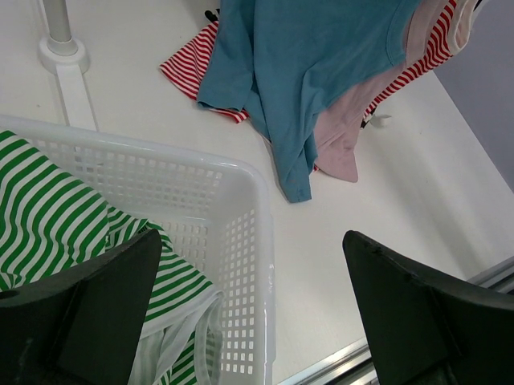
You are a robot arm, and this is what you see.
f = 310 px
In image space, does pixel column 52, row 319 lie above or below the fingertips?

below

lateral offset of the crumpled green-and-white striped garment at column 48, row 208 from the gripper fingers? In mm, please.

left 179 millimeters

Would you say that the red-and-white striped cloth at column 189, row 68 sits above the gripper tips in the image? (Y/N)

Y

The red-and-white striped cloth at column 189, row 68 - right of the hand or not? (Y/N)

N

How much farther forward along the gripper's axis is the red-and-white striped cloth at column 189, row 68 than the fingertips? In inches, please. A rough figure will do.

16 inches

